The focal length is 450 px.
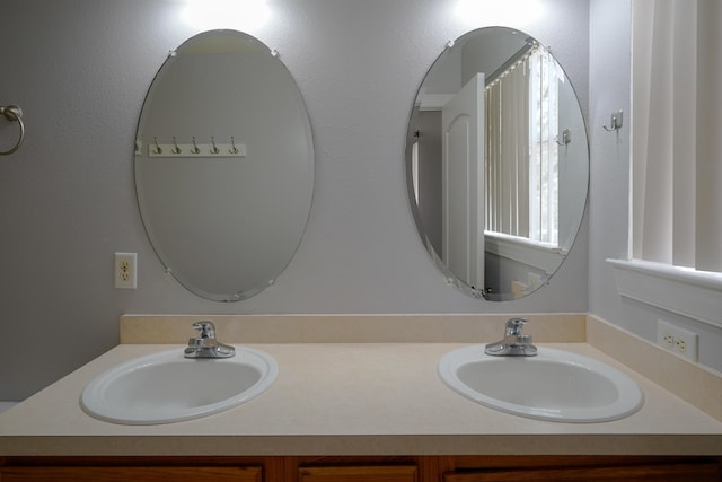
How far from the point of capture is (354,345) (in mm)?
1439

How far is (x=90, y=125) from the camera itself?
1.47m

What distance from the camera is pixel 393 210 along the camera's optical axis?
1.47 meters

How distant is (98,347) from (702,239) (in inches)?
67.0

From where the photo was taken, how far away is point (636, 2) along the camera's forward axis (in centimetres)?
117

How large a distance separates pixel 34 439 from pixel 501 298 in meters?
1.26

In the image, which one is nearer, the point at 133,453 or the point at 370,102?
the point at 133,453

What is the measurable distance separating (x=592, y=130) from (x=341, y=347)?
105 centimetres

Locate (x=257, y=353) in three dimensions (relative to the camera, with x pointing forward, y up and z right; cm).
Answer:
(134, -33, -31)

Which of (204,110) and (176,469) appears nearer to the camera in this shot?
(176,469)

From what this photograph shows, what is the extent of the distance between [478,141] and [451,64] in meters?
0.26

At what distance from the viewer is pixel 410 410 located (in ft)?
3.24

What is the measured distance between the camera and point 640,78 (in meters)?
1.15

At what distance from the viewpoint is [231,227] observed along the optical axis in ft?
4.83

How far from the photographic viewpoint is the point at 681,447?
0.88 metres

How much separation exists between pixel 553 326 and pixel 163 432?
1162 mm

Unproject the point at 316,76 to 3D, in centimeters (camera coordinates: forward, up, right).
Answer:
(146, 53, -14)

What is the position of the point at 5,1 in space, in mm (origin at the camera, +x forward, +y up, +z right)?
(1469, 777, -1157)

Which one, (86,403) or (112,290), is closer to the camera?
(86,403)

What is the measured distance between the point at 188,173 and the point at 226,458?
3.00ft

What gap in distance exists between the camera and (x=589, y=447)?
2.88 feet
